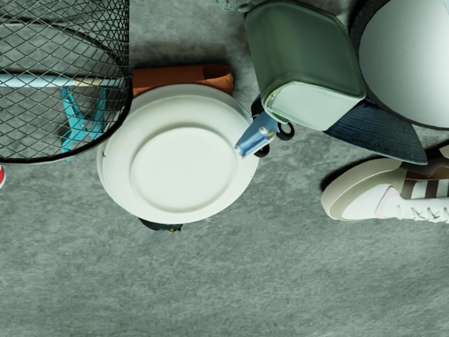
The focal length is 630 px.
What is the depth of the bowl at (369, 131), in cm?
79.0
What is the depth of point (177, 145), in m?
0.680
